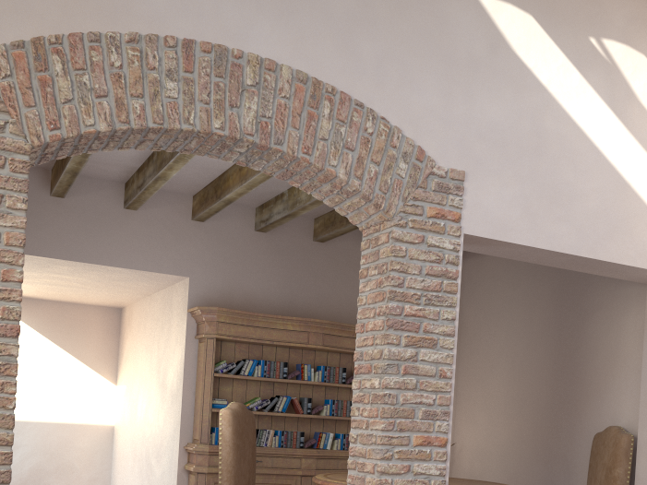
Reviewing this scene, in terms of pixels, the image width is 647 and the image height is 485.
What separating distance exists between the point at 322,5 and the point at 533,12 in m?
1.35

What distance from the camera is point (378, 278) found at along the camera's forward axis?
15.2ft

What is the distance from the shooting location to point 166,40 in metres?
4.21

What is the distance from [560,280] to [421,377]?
2736 millimetres

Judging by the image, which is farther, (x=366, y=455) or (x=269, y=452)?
(x=269, y=452)

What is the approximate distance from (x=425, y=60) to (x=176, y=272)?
10.1 ft

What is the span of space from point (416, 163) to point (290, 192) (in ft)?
7.02

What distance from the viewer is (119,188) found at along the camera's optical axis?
22.9 feet

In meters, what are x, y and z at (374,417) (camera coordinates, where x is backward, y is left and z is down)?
(-4.42, -0.27, 0.93)

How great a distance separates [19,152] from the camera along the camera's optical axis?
3.86 m

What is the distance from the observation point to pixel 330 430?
23.9ft

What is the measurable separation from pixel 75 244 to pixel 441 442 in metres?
3.57

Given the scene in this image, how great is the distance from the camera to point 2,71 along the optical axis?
12.8ft

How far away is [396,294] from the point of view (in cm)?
449

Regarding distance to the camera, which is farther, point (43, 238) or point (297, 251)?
point (297, 251)

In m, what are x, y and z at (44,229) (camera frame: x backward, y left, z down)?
(-6.69, 2.09, -0.07)

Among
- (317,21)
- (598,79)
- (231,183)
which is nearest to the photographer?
(317,21)

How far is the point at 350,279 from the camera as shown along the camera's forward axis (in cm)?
765

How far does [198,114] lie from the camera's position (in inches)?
166

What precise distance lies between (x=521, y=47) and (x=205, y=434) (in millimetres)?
3682

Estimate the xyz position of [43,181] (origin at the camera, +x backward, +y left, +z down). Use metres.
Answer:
(-6.75, 2.08, -0.42)

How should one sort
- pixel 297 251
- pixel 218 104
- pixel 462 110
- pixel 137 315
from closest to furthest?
1. pixel 218 104
2. pixel 462 110
3. pixel 297 251
4. pixel 137 315

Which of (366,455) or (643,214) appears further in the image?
(643,214)
